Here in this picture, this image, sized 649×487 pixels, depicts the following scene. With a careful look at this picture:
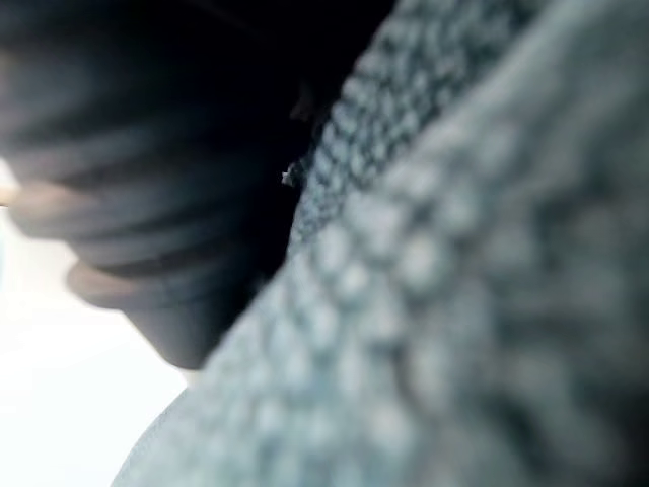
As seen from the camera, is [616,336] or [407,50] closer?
[616,336]

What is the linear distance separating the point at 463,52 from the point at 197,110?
6.1 centimetres

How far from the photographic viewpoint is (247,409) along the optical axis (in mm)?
32

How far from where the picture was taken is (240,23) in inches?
2.40

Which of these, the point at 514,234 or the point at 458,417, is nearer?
the point at 514,234

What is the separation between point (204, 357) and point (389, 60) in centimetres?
8.5

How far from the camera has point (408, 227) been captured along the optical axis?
62 millimetres

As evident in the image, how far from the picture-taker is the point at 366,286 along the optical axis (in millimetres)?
61

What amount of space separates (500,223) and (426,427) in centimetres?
3.6

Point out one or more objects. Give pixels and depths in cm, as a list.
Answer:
- cushion [456, 303]: 5.2 cm

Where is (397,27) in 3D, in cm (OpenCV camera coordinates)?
(1.1, -3.2, 4.3)

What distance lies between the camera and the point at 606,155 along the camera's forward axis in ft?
0.07

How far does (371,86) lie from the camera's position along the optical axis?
0.07 m

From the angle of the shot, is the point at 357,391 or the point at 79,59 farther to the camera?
the point at 79,59

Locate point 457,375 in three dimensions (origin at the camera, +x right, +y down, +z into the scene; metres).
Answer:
(0.022, 0.019, 0.049)

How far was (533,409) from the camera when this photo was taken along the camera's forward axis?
0.073ft

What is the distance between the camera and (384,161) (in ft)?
0.19
